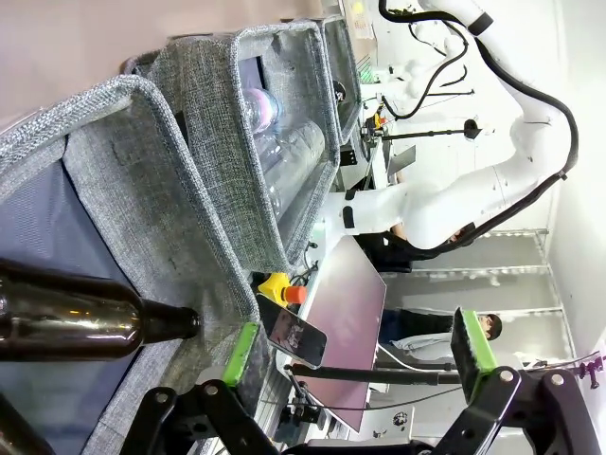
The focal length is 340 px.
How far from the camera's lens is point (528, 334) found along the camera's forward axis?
2942mm

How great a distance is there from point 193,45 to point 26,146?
0.158 meters

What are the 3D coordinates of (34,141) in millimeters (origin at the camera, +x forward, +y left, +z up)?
(113, 116, 39)

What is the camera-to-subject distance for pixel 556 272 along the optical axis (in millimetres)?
3189

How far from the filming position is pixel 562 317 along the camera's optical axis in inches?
114.11

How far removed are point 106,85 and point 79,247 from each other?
0.118 metres

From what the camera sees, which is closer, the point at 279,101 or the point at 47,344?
the point at 47,344

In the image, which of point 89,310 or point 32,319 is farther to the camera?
point 89,310

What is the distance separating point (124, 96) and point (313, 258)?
81.0 cm

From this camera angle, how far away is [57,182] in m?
0.184

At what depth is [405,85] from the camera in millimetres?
1721

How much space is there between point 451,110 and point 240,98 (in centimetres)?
291.0

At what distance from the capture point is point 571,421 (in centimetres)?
6.1

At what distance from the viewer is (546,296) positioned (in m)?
3.104

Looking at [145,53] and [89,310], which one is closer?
[89,310]

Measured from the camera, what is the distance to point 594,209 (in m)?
2.330

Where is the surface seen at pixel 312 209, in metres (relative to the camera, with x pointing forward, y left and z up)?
(0.411, -0.012, 0.027)

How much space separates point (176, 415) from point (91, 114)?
0.491ft

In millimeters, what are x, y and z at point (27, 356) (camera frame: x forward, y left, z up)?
(125, 139, -63)

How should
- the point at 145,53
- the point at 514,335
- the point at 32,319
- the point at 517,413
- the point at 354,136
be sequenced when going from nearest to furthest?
the point at 517,413
the point at 32,319
the point at 145,53
the point at 354,136
the point at 514,335

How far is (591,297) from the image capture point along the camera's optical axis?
2.405 metres

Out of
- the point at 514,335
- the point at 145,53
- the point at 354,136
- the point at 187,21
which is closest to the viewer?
the point at 145,53

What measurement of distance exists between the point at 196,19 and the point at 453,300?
145.19 inches
